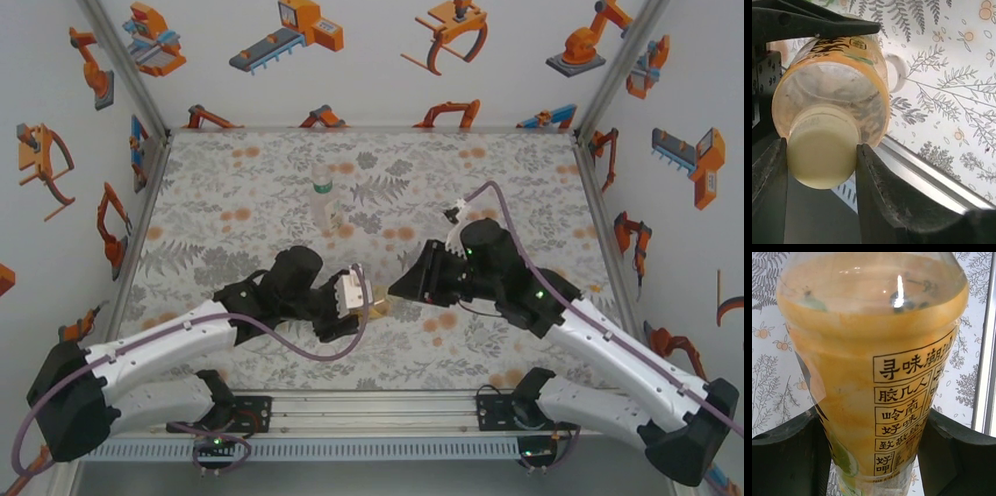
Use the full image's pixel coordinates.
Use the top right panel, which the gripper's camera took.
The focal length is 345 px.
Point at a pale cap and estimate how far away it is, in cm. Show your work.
Location: (821, 150)
Opposite edges: (823, 105), (823, 189)
Size in the image = 189 - 105 = 84 px
True size: about 3.7 cm
Distance from the camera = focal length * true size / size in the image = 345 * 3.7 / 84 = 15.2 cm
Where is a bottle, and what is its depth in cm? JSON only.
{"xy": [830, 83], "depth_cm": 17.5}
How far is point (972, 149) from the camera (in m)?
0.330
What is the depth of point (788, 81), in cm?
17.8
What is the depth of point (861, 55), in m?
0.198
